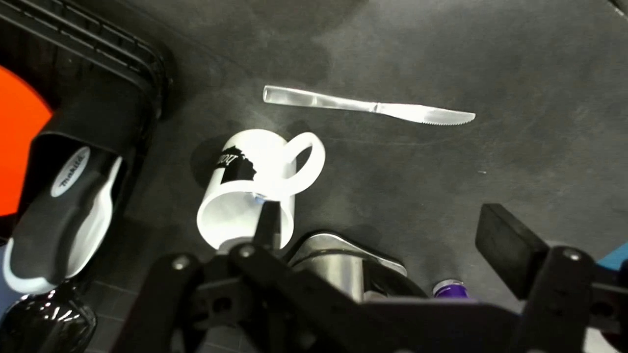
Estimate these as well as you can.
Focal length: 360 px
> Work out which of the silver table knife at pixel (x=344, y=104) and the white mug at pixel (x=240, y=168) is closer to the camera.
the white mug
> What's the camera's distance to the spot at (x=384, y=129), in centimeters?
38.4 cm
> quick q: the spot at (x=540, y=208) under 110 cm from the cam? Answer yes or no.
yes
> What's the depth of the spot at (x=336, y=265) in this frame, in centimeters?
45.6 cm
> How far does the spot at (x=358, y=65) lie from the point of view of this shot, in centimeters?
34.5 cm
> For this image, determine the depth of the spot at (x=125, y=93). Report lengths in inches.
10.8 in
